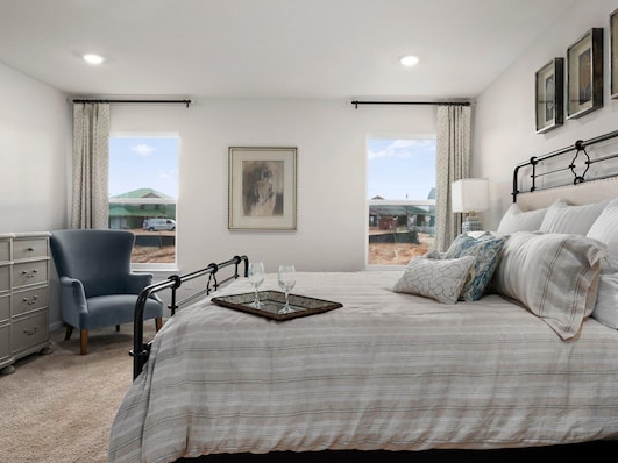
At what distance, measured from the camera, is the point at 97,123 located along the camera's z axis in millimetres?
4533

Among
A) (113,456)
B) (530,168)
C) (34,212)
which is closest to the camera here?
(113,456)

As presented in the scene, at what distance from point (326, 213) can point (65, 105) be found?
3022 mm

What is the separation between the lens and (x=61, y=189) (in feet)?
14.8

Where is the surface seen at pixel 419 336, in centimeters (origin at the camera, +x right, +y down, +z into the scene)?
(40, 38, 145)

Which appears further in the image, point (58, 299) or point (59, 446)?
point (58, 299)

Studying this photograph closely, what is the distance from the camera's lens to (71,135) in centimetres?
464

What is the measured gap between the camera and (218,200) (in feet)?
15.1

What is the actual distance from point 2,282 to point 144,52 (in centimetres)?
204

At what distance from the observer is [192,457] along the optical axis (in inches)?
56.4

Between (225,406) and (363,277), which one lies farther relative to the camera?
(363,277)

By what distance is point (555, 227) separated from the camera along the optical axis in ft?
6.91

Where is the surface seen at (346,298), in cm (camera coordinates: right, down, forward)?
(18, 32, 196)

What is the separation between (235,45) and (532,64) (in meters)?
2.30

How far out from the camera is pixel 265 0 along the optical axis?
2.57 m

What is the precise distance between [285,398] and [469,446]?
0.65 m

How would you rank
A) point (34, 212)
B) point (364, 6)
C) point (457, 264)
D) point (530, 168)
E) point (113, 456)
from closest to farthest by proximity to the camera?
point (113, 456) → point (457, 264) → point (364, 6) → point (530, 168) → point (34, 212)

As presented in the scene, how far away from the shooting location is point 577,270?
1.51 m

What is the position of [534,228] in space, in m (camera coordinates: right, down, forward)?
(1.36, -0.02, 2.40)

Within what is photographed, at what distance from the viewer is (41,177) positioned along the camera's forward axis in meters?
4.21

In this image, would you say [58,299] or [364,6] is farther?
[58,299]

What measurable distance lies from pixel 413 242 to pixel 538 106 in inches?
81.0

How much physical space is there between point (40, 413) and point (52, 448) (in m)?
0.49
